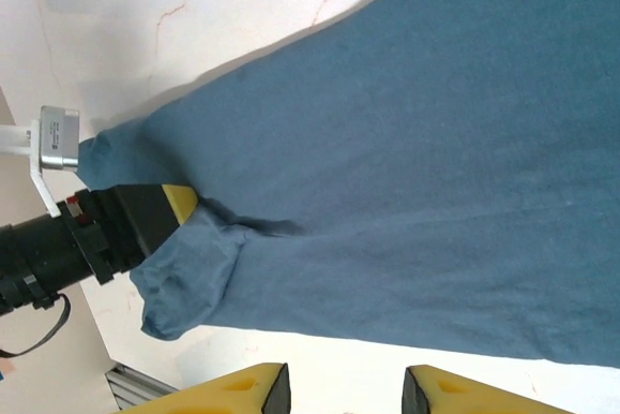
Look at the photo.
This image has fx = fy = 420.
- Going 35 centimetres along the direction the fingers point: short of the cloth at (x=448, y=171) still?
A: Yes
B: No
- B
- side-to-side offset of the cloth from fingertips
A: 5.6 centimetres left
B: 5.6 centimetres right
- B
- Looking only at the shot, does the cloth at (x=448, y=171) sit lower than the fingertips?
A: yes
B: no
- B
